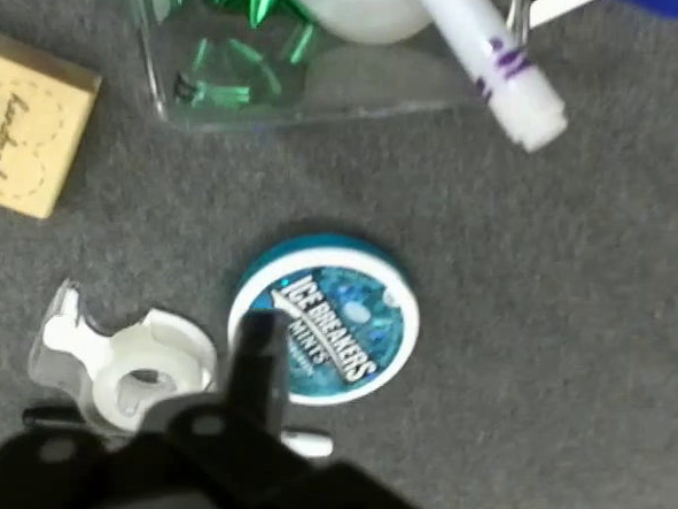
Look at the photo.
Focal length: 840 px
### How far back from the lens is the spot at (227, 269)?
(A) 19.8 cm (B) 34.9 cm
B

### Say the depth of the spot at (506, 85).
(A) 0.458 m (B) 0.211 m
B

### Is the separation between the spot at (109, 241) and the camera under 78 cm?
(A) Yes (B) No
A

